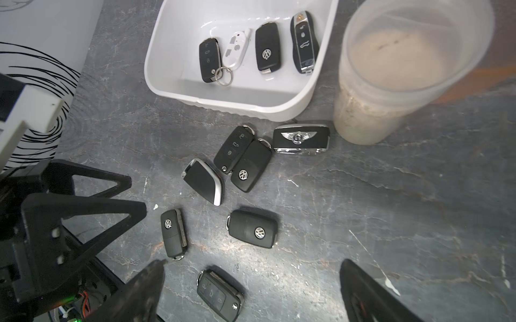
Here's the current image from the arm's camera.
If y coordinates were measured upward from the bottom edge of the photo, which of the black flip key seen at (267, 46) or the black car key seen at (217, 293) would have the smaller y?
[A] the black car key [B] the black flip key
Answer: [A]
Calling sorted(objects, key=lambda o: o.y) on pixel coordinates with y pointing down, which is first, the black flip key seen at (267, 46) or the black car key seen at (217, 293)?
[A] the black flip key [B] the black car key
Answer: [A]
